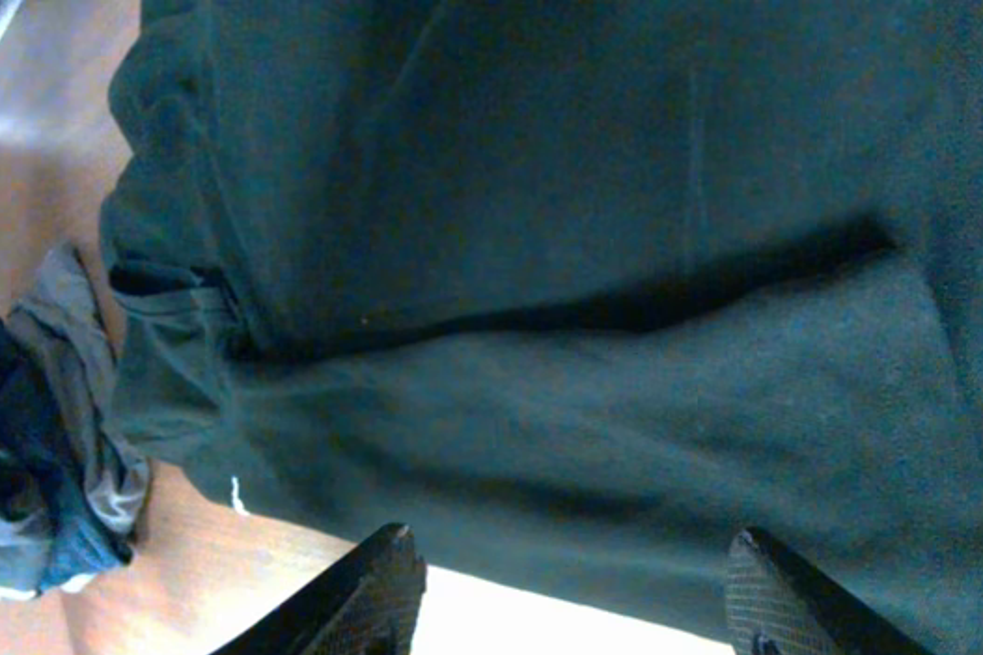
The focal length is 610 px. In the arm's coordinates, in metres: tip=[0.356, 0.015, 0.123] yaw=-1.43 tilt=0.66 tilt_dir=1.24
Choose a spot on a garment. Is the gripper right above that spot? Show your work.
Garment: pixel (575, 267)
Going straight down, the gripper lands at: (796, 395)
Gap right in the picture ≈ -0.089 m
Gap up in the picture ≈ 0.039 m
Picture right, in the arm's axes = (cos(yaw), sin(yaw)) = (cos(-1.43), sin(-1.43)) = (0.140, -0.990)
Picture up, in the arm's axes = (-sin(yaw), cos(yaw)) = (0.990, 0.140)
Move = gap right × picture right + gap up × picture up = -0.089 × (0.140, -0.990) + 0.039 × (0.990, 0.140) = (0.026, 0.094) m
New position = tip + move = (0.356, 0.015) + (0.026, 0.094) = (0.382, 0.109) m
Length of the move = √(0.026² + 0.094²) = 0.098 m
Lined up (within 0.02 m)? 0.098 ≥ 0.02, so no
